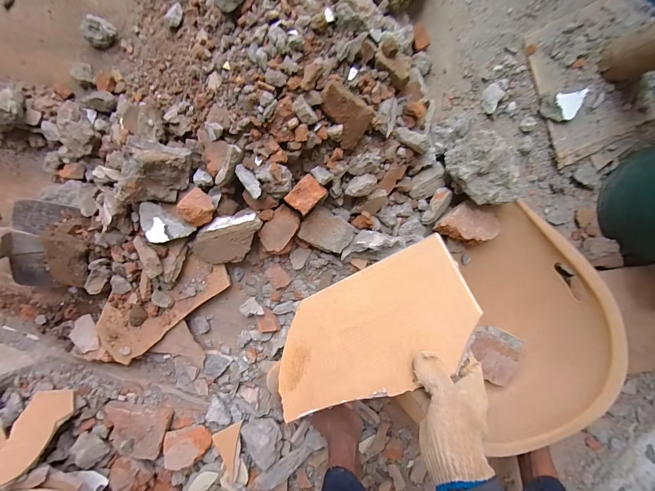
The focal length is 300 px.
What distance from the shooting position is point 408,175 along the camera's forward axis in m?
0.58

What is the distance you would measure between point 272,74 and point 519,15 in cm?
47.2

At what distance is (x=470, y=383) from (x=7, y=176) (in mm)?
884

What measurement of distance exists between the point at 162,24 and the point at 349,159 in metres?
0.39

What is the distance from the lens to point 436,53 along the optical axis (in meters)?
0.56

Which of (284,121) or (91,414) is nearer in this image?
(284,121)

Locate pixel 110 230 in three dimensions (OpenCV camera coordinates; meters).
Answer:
(-0.385, -0.027, 0.536)

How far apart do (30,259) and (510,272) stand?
0.94 meters

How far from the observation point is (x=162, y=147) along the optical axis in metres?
0.47

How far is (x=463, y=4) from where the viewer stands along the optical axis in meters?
0.54

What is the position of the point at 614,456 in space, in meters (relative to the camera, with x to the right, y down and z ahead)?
(0.670, 0.494, 0.706)

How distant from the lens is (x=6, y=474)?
1.590 feet

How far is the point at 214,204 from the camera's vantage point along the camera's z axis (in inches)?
20.77

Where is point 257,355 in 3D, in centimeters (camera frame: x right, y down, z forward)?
(-15.2, 23.8, 65.3)

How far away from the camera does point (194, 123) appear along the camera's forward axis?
0.51 meters

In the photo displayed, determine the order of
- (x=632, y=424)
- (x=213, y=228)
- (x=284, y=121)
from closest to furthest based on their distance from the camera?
1. (x=284, y=121)
2. (x=213, y=228)
3. (x=632, y=424)

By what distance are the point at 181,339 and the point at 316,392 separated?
348mm

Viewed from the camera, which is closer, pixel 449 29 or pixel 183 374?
pixel 449 29

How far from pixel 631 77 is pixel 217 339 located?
3.036ft

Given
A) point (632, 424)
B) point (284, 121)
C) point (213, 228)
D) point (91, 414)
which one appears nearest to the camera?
point (284, 121)

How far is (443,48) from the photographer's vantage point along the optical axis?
1.836 ft

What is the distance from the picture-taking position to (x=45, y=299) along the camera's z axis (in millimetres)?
637

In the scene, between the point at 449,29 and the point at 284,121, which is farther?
the point at 449,29
